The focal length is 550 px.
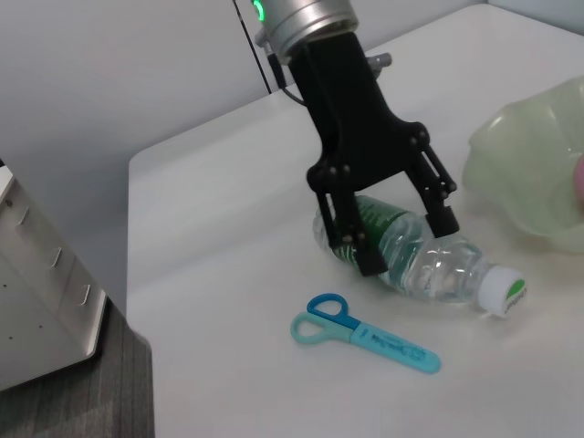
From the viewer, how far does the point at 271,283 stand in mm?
500

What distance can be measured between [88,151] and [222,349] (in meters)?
0.499

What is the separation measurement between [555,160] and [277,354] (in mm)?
290

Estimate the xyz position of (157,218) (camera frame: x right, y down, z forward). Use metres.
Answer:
(-0.169, -0.002, 0.665)

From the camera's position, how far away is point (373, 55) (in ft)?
2.757

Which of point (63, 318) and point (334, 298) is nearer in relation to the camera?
point (334, 298)

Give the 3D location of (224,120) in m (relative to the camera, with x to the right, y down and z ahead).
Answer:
(-0.110, -0.149, 0.832)

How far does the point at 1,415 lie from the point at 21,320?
0.338 metres

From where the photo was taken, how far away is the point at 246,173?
2.229 feet

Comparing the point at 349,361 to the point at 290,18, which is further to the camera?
the point at 349,361

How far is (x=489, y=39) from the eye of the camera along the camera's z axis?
2.446ft

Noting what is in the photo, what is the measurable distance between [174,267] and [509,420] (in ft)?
1.165

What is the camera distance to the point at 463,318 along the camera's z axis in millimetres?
399

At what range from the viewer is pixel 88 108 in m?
0.799

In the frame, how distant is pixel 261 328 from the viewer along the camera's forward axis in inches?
18.08

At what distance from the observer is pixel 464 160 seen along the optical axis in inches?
21.64

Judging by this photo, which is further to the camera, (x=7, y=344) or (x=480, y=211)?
(x=7, y=344)

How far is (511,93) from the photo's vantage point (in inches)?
24.37

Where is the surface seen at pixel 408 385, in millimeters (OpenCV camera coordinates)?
(74, 110, 370)

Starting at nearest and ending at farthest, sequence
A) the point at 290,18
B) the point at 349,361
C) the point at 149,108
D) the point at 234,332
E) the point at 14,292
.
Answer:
1. the point at 290,18
2. the point at 349,361
3. the point at 234,332
4. the point at 149,108
5. the point at 14,292

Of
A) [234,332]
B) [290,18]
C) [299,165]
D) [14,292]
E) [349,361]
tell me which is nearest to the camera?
[290,18]

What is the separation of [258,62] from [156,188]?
26.2cm

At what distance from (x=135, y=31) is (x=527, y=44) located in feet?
1.691
